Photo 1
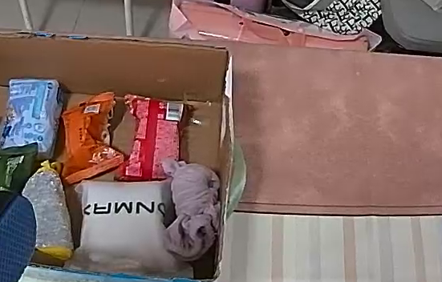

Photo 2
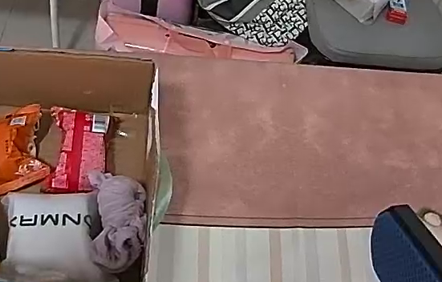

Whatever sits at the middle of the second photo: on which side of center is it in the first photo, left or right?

right

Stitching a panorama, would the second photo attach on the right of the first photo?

yes

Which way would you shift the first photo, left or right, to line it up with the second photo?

left

